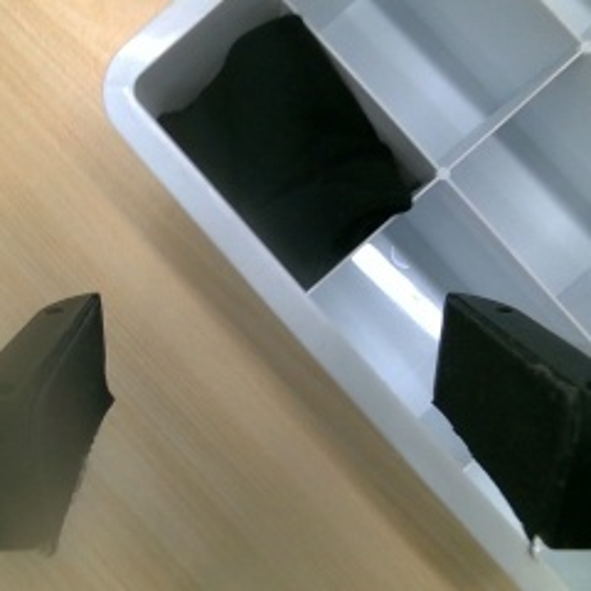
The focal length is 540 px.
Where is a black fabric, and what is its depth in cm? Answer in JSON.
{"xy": [274, 134], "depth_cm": 16.7}
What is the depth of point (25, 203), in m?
0.224
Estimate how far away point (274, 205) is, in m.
0.169
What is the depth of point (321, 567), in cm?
22.0
